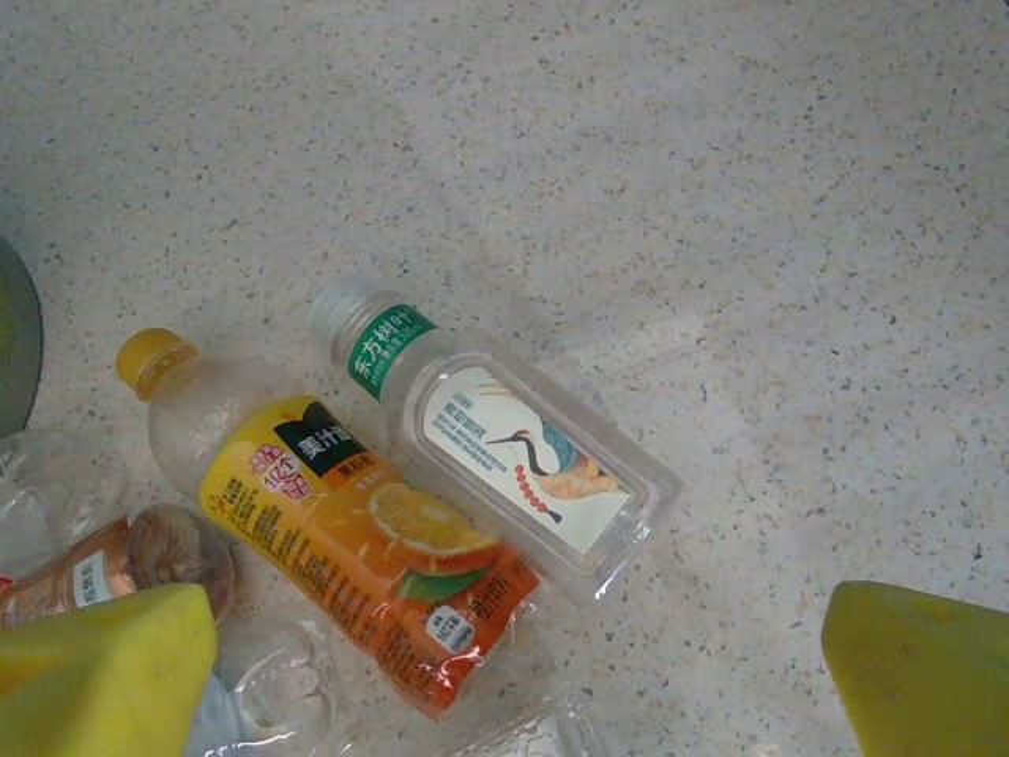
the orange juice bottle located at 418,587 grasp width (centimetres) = 5
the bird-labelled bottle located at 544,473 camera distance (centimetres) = 21
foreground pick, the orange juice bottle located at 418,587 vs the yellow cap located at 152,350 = orange juice bottle
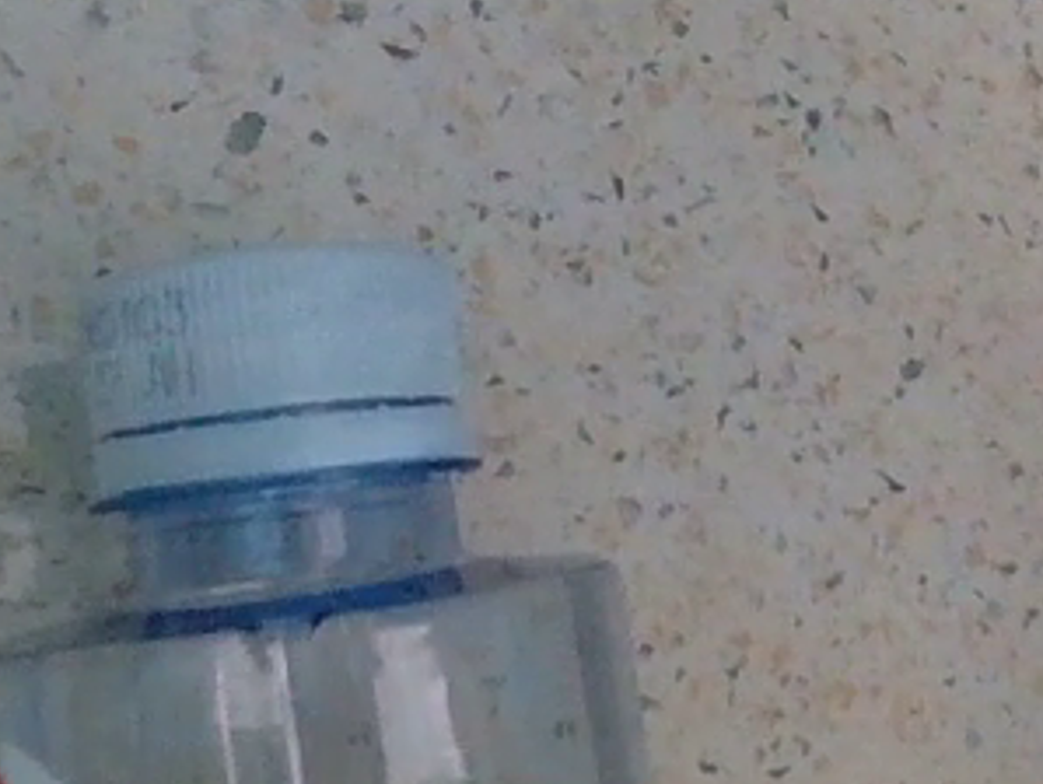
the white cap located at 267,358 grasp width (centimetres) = 2
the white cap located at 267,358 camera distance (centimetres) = 10
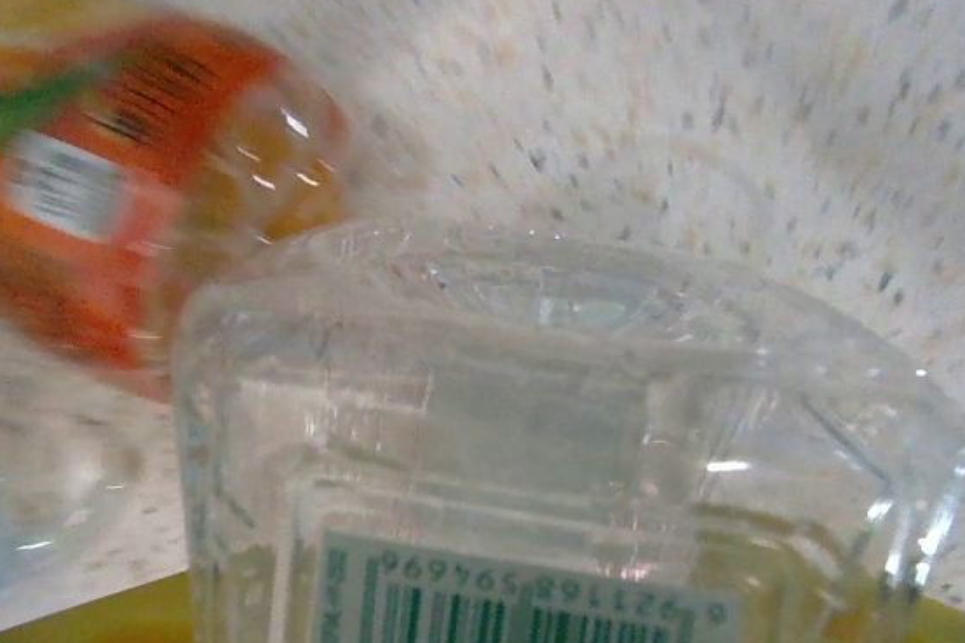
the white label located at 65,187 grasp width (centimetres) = 1
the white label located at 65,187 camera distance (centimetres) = 9
